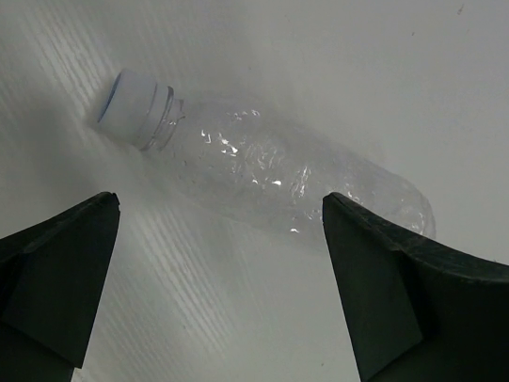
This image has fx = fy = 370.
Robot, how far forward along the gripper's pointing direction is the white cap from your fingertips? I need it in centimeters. ~3.0 cm
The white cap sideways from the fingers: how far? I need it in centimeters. 3.6 cm to the left
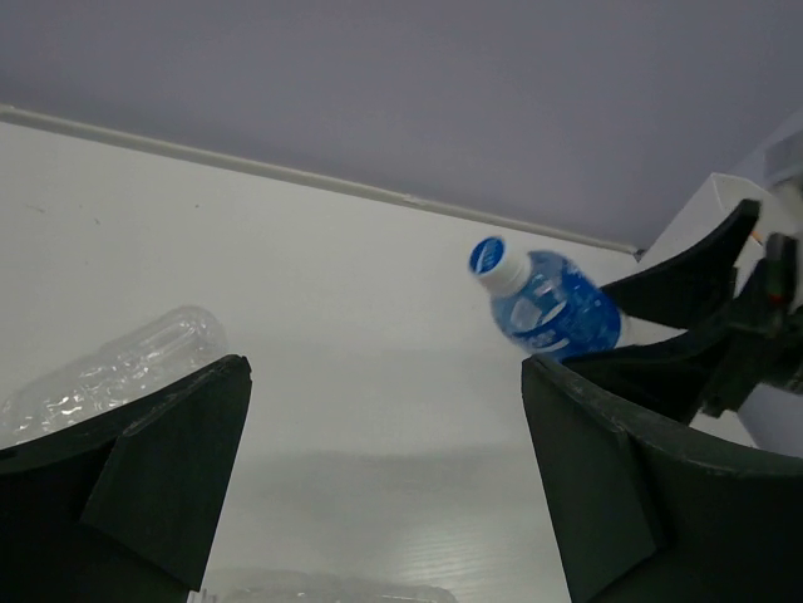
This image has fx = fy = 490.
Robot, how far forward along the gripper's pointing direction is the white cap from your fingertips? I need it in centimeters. ~12.1 cm
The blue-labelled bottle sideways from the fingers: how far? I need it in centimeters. 9.4 cm to the right
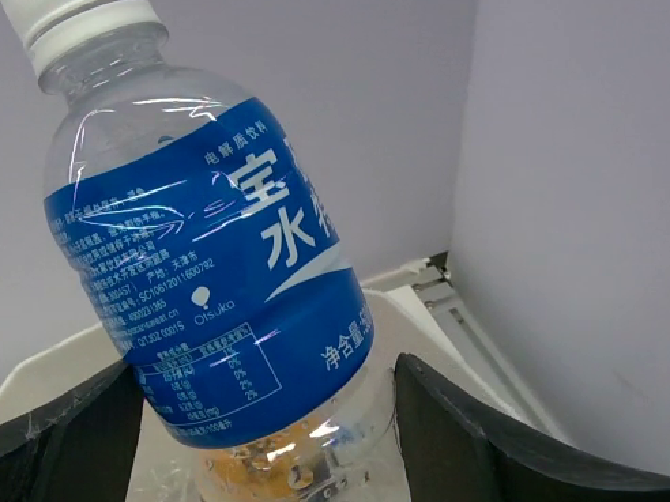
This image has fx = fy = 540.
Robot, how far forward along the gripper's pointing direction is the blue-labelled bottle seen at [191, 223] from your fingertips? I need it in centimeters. ~0.9 cm
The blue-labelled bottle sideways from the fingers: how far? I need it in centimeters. 1.6 cm to the left
